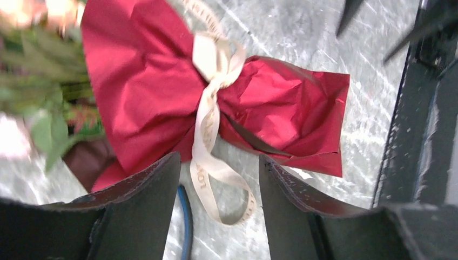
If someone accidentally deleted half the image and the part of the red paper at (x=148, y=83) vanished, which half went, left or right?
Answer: Left.
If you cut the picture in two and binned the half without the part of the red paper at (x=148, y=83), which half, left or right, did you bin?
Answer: Right.
